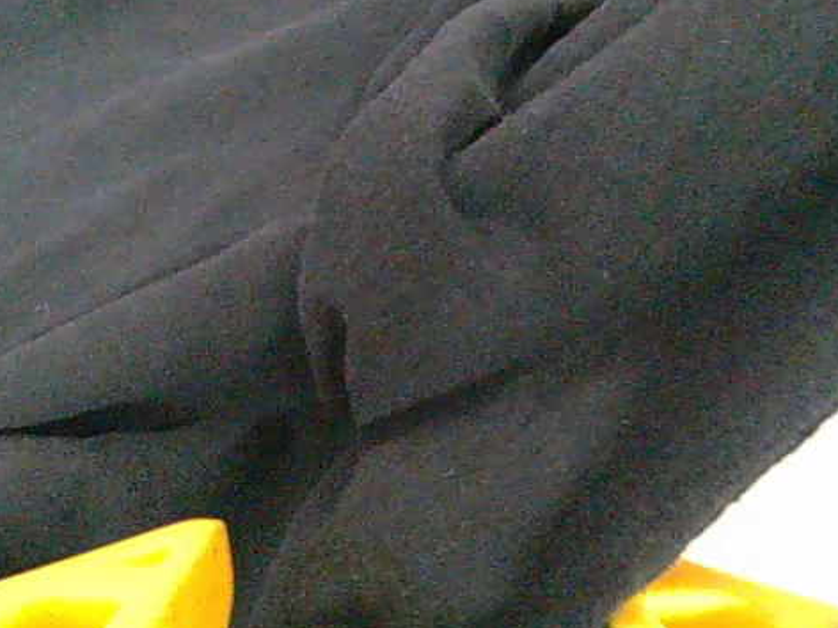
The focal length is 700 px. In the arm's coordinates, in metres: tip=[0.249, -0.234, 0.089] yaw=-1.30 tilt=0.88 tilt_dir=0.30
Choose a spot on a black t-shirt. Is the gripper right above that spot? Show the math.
Black t-shirt: at (268, 139)
Spot straight below the gripper: (384, 558)
Error right in the image ≈ -0.037 m
Error up in the image ≈ 0.123 m
Image right, in the arm's axes = (cos(yaw), sin(yaw)) = (cos(-1.30), sin(-1.30)) = (0.267, -0.964)
Image up, in the arm's axes = (-sin(yaw), cos(yaw)) = (0.964, 0.267)
Move = error right * image right + error up * image up = -0.037 * (0.267, -0.964) + 0.123 * (0.964, 0.267) = (0.109, 0.069) m
Target = tip + move = (0.249, -0.234) + (0.109, 0.069) = (0.358, -0.165) m
Distance to move = sqrt(0.109^2 + 0.069^2) = 0.129 m
Lined up (within 0.02 m)? 0.129 >= 0.02, so no
